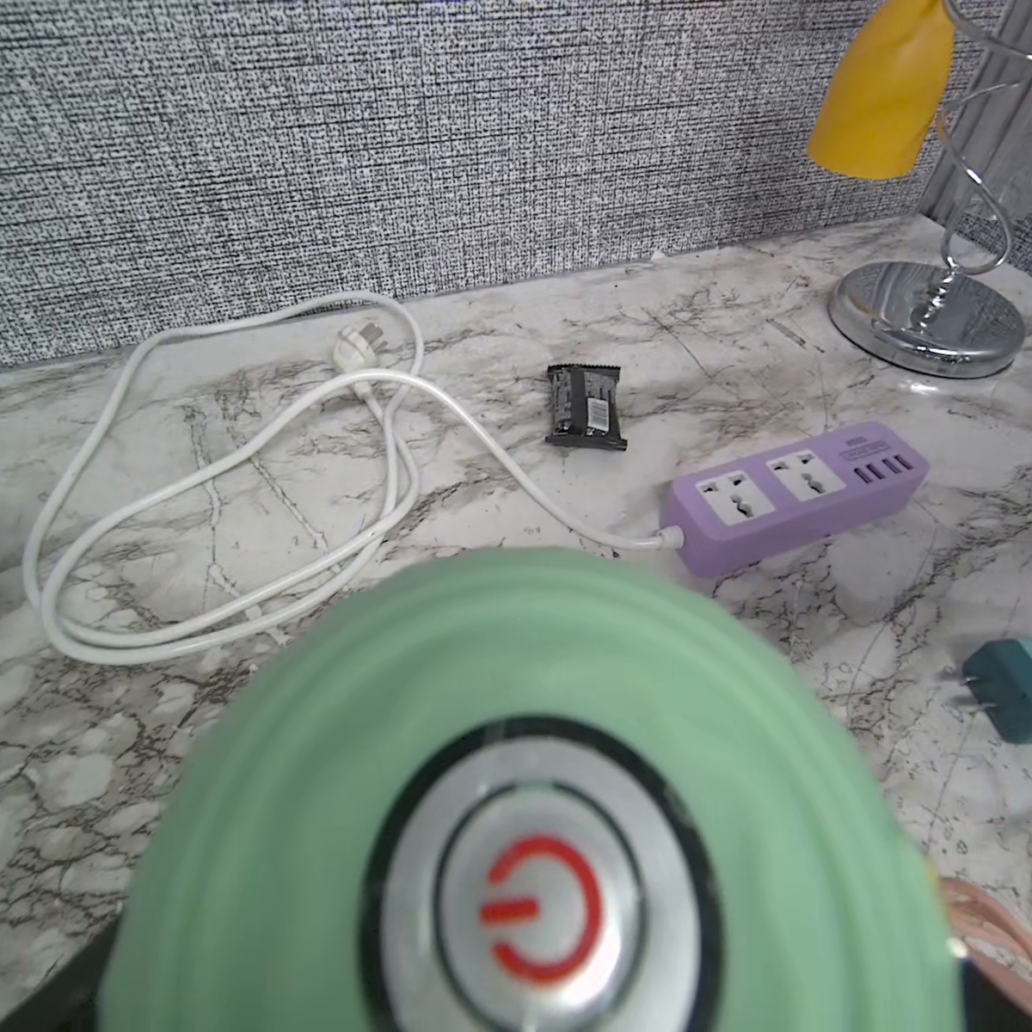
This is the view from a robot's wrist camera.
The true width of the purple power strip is 54 mm.
